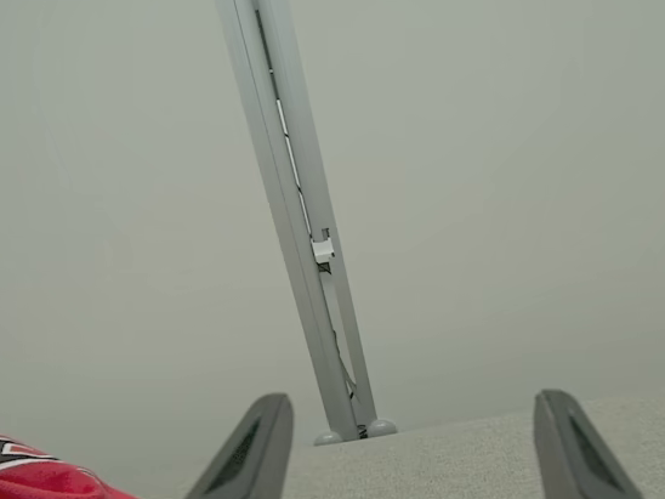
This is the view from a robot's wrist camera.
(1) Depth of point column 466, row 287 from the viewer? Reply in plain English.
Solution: From where the picture was taken, point column 466, row 287 is about 0.737 m away.
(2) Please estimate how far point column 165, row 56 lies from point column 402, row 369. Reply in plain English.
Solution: The straight-line distance between point column 165, row 56 and point column 402, row 369 is 0.453 m.
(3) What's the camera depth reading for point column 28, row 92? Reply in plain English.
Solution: The distance from the camera to point column 28, row 92 is 0.736 m.
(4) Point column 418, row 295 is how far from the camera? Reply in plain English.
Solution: The estimated depth of point column 418, row 295 from the camera is 0.747 m.
